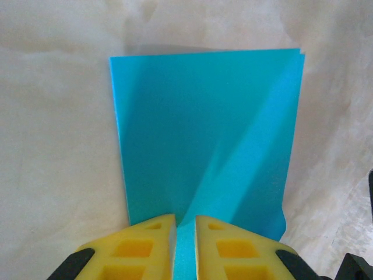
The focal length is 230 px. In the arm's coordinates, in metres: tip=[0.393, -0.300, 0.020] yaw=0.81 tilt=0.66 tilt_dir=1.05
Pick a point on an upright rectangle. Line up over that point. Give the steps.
Upright rectangle: at (204, 134)
Where the gripper would land: (180, 221)
Gap right in the image ≈ 0.011 m
Gap up in the image ≈ 0.037 m
Image right, in the arm's axes = (cos(yaw), sin(yaw)) = (cos(0.81), sin(0.81)) = (0.689, 0.724)
Image up, in the arm's axes = (-sin(yaw), cos(yaw)) = (-0.724, 0.689)
Move = gap right × image right + gap up × image up = 0.011 × (0.689, 0.724) + 0.037 × (-0.724, 0.689) = (-0.019, 0.033) m
Target = tip + move = (0.393, -0.300) + (-0.019, 0.033) = (0.374, -0.267) m
Length of the move = √((-0.019)² + 0.033²) = 0.038 m
Lined up already (within 0.02 m)? 0.038 ≥ 0.02, so no
